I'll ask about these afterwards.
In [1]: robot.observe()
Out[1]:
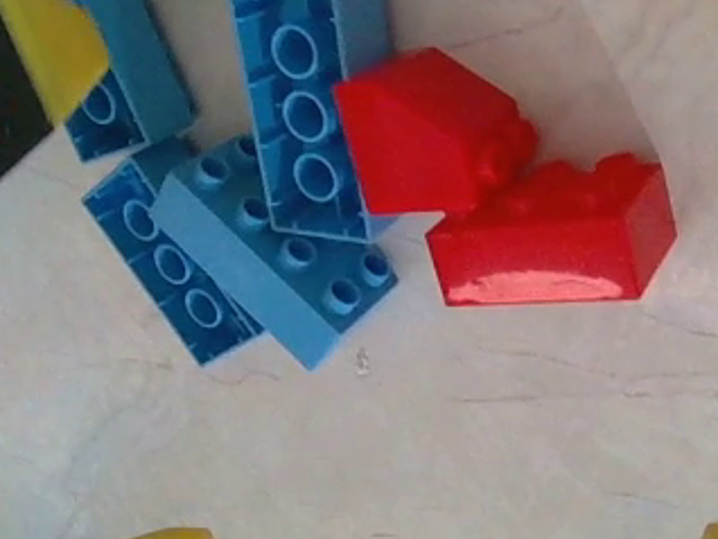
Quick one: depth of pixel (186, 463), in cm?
Somewhere near 35.6 cm.
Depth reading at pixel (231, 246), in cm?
About 23.9 cm.
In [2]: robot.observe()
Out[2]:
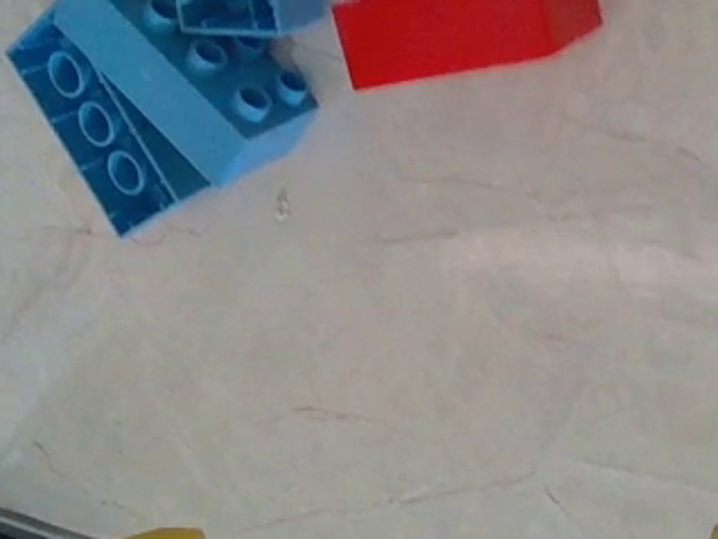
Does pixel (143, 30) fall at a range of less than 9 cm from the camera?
no
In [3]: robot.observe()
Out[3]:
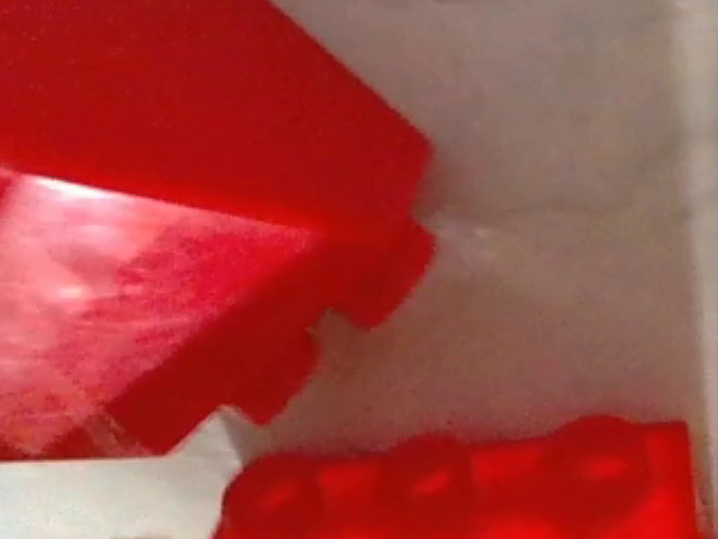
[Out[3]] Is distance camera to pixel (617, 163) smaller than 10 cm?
yes
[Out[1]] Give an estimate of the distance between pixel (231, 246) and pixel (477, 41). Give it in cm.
That's roughly 8.4 cm.
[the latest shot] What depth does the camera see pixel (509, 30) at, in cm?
The camera is 6.5 cm from pixel (509, 30).
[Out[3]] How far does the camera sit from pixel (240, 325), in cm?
6.2 cm, roughly.
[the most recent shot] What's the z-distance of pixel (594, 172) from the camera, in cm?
The depth is 6.9 cm.
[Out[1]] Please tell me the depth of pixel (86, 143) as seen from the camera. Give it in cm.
I'd estimate 26.6 cm.
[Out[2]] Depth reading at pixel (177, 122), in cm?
Maybe 22.7 cm.
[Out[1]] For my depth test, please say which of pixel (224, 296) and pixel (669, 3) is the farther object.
That's pixel (224, 296).
